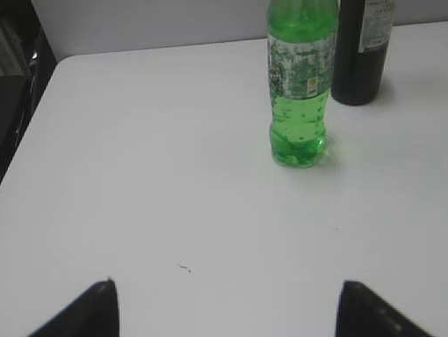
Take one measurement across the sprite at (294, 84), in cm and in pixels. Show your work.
True size ~ 5.6 cm
Opposite edges: (269, 84), (330, 84)
Apparent size = 330 - 269 = 61 px
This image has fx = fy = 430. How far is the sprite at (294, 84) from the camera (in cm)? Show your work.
Distance from the camera = focal length * true size / apparent size = 430 * 5.6 / 61 = 39.5 cm
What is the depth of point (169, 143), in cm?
52.4
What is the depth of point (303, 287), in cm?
38.4
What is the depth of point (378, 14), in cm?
43.5
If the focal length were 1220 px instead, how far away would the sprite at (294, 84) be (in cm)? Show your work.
Distance from the camera = focal length * true size / apparent size = 1220 * 5.6 / 61 = 112.0 cm
